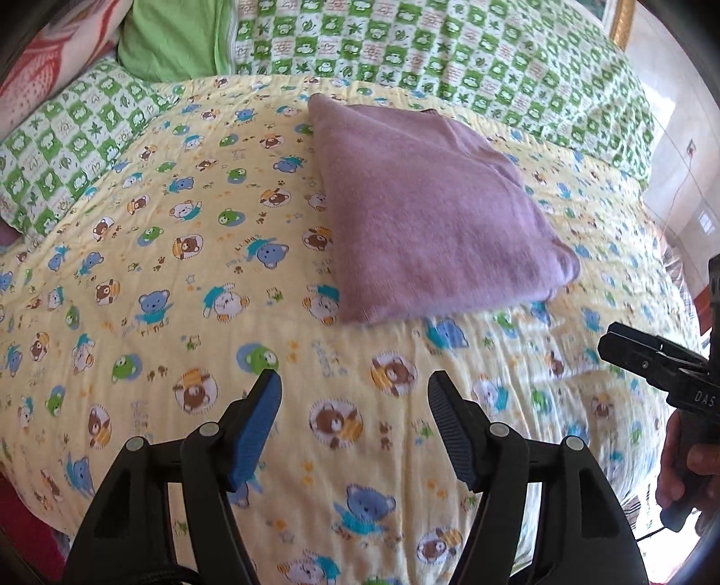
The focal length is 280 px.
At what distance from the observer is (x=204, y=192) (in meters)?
0.248

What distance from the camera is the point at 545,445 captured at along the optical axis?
0.065 meters

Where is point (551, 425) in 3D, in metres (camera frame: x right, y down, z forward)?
(0.160, 0.101, 0.168)

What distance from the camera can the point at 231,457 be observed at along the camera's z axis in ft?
0.211

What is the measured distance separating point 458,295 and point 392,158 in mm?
124

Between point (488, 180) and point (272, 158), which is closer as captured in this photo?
point (488, 180)

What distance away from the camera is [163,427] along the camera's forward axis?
0.130 m

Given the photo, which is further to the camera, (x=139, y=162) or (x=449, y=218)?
(x=139, y=162)

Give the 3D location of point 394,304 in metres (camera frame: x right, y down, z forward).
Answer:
(0.025, 0.002, 0.175)

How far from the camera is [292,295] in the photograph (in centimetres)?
20.0

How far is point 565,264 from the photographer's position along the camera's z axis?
20.7 cm

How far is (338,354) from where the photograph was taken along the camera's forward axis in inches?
7.06

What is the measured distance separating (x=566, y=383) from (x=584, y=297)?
0.125 meters

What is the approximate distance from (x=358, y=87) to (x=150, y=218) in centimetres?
39.4

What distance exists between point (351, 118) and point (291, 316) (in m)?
0.204

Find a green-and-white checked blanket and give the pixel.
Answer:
[450, 50]

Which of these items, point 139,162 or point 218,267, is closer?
point 218,267

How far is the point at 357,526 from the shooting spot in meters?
0.119
